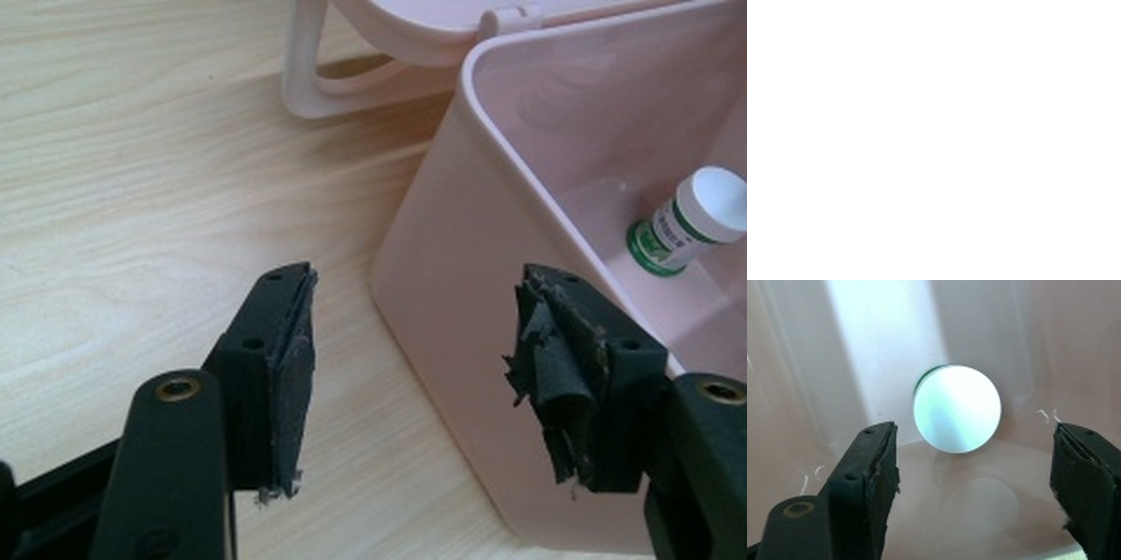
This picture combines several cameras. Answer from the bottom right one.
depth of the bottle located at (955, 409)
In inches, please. 6.0
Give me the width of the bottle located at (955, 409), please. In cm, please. 3.9
